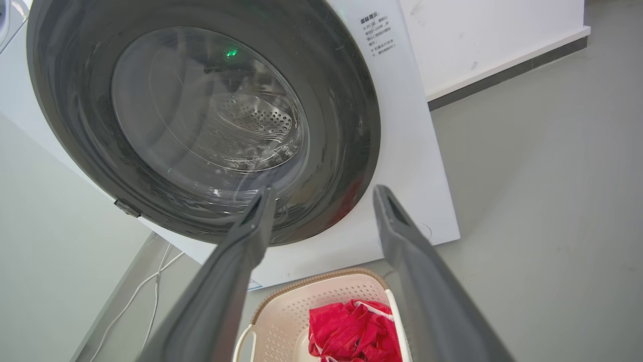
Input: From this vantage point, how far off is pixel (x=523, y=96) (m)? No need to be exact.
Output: 0.83 m
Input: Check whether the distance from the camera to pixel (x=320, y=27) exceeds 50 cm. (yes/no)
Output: no
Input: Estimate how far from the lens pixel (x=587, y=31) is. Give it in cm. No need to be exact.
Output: 82 cm
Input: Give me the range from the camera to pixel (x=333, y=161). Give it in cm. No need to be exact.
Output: 40 cm
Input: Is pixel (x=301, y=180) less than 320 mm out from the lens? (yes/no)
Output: no
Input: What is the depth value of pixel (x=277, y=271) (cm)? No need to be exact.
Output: 69 cm
